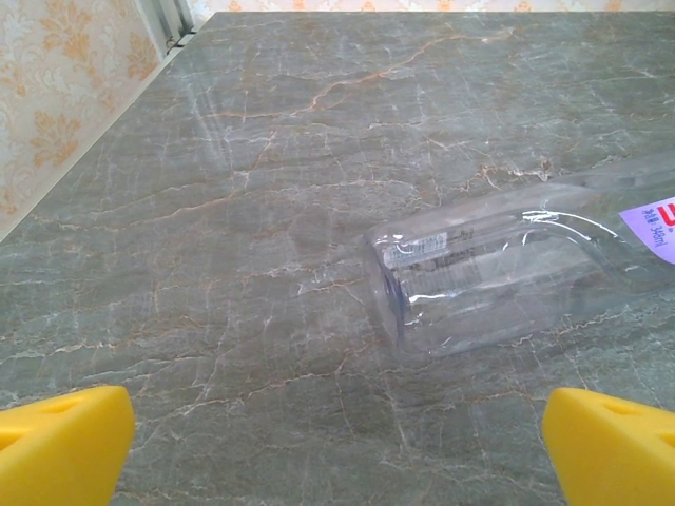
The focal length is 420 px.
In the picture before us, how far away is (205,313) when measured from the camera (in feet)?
0.64

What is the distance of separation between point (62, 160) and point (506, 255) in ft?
1.21

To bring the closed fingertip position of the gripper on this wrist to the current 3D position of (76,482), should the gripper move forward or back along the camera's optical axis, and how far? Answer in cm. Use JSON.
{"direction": "back", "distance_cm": 1.9}

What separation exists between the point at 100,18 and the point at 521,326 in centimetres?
43.7

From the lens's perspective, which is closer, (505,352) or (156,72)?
(505,352)

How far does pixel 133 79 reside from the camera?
1.403ft

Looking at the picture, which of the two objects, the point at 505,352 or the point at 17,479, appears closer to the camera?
the point at 17,479

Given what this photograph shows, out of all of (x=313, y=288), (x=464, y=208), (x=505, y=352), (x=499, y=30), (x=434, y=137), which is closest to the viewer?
(x=505, y=352)

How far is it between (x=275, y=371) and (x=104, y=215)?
151 mm

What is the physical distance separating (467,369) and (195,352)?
117 mm

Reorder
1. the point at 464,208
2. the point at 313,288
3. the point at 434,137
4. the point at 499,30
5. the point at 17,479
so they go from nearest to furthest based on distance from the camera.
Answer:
1. the point at 17,479
2. the point at 313,288
3. the point at 464,208
4. the point at 434,137
5. the point at 499,30

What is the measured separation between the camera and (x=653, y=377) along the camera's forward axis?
15.9 centimetres

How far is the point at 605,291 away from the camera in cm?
18.4

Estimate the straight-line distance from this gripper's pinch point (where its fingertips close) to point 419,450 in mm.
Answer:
75

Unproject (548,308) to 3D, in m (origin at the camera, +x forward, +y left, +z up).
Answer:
(0.181, -0.095, -0.024)

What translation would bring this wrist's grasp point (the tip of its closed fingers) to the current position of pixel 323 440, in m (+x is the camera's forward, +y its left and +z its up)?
(0.063, 0.005, -0.036)

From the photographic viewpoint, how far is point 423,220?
21.8cm

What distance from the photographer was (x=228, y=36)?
384 mm

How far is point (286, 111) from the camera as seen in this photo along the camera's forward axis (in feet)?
0.97

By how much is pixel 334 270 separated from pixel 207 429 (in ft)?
0.29

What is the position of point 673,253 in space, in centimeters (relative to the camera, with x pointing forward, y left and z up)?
(14.0, -11.7, 0.0)

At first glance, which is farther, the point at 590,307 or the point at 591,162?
the point at 591,162

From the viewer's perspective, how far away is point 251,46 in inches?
14.39

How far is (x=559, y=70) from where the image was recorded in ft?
0.98

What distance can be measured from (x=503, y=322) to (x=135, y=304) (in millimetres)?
173

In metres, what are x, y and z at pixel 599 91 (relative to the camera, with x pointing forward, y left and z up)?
(0.278, -0.181, 0.110)

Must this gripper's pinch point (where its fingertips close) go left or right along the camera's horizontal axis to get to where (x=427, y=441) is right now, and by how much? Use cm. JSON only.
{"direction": "right", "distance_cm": 3.4}
